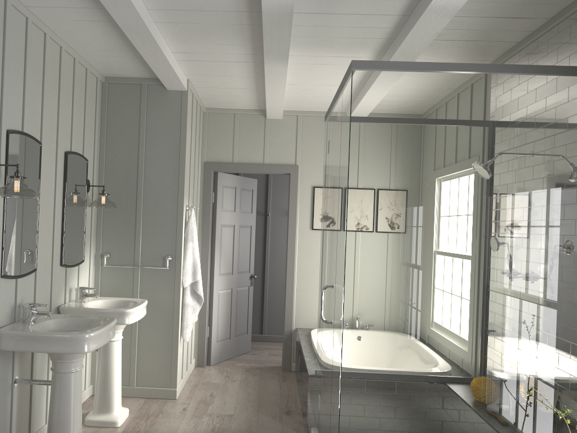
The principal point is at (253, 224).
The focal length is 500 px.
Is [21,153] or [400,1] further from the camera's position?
[21,153]

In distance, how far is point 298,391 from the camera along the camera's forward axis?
15.2 feet

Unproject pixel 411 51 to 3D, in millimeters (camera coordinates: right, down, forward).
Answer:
(1008, -1104, 3174)

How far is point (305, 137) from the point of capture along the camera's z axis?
5.33 meters

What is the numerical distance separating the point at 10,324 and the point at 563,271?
299 centimetres

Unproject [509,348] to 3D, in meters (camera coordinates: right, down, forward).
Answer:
(1.24, 0.60, 2.41)

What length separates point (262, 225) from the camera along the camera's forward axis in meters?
6.65

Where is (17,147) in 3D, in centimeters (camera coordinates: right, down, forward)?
(-139, -45, 292)

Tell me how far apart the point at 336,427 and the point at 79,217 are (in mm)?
2501

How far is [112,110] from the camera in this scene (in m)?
4.37

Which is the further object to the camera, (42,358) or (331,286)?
(42,358)

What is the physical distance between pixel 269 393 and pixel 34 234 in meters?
2.57

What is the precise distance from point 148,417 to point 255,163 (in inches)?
108

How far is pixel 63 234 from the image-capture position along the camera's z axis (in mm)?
3624

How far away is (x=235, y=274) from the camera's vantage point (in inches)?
226

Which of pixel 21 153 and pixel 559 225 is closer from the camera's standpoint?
pixel 559 225

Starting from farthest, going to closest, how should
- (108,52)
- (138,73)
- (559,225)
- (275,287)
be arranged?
1. (275,287)
2. (138,73)
3. (108,52)
4. (559,225)

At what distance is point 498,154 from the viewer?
242 cm

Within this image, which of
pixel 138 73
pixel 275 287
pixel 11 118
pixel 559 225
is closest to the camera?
pixel 559 225

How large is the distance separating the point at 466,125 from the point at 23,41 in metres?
2.55

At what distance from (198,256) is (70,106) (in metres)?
1.66

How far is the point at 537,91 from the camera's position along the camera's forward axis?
7.92 ft

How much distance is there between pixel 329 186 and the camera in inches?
126
